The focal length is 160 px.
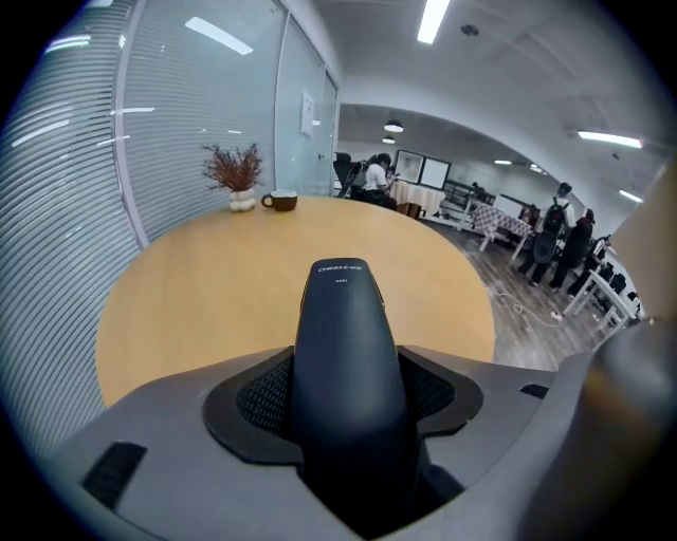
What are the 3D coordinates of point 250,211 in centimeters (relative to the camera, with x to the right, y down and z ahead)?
(-34.6, -21.9, 55.0)

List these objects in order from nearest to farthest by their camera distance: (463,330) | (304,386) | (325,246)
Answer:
(304,386) → (463,330) → (325,246)

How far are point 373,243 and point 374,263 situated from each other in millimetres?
93

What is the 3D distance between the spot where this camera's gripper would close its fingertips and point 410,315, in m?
0.140

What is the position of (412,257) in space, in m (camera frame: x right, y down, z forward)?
(0.167, -0.026, 0.354)

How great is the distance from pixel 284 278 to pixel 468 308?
1.043 feet

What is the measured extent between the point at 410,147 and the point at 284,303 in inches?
203.40

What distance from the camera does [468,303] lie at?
237 millimetres

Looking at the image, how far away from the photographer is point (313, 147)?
1.747 m

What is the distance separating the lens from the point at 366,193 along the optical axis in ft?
6.366

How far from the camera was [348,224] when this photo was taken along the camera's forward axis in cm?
49.0

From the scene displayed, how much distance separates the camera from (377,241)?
404 mm

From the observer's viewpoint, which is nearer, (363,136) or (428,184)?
(428,184)

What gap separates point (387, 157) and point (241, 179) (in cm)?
195.6

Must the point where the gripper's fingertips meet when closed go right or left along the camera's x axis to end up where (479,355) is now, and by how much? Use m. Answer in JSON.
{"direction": "right", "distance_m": 0.177}

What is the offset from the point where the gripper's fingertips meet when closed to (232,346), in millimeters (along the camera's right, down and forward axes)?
(-131, 35, 42)

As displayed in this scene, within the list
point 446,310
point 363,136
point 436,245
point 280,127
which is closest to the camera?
point 446,310

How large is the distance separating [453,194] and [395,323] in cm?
481.6

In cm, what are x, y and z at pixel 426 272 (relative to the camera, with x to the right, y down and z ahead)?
(17.9, 0.7, 30.9)

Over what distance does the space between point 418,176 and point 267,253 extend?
2589 mm

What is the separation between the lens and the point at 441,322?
0.204 m

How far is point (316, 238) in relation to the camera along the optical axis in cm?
39.2

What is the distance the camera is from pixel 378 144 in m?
3.810

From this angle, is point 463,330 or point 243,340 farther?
point 463,330

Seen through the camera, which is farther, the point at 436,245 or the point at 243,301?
the point at 436,245

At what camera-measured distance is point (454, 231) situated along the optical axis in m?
2.743

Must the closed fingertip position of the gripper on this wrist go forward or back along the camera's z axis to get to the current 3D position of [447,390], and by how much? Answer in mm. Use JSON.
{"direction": "back", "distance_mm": 59}
